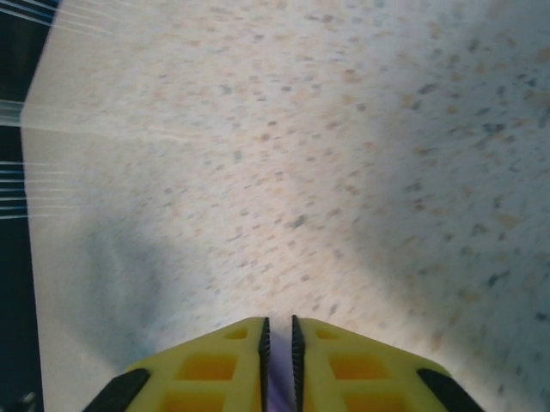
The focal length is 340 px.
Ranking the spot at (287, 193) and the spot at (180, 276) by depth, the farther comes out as the spot at (180, 276).
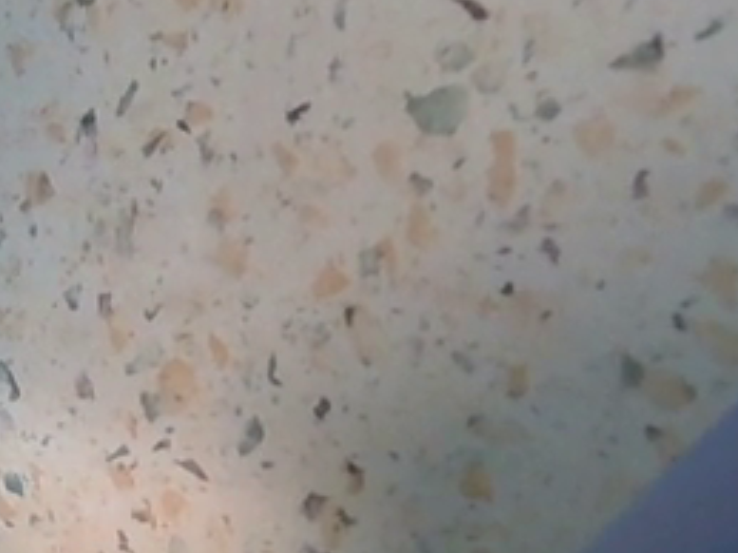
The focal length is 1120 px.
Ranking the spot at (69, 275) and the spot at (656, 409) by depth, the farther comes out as the spot at (69, 275).
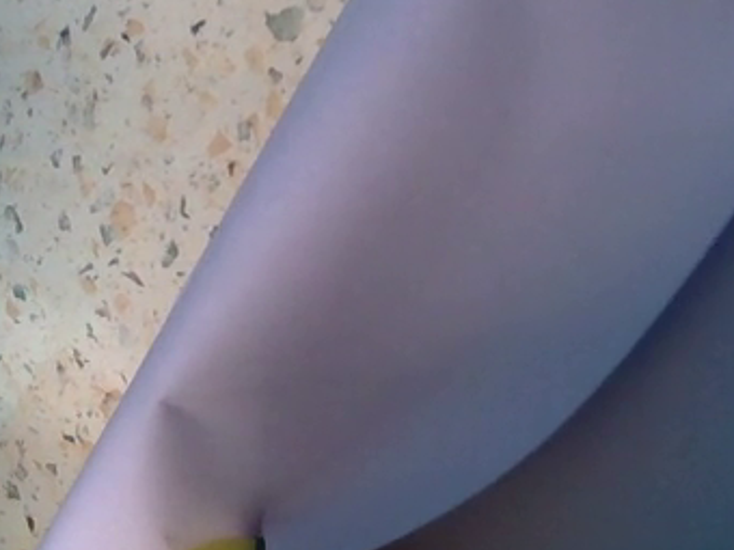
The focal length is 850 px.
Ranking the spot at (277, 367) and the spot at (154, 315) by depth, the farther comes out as the spot at (154, 315).
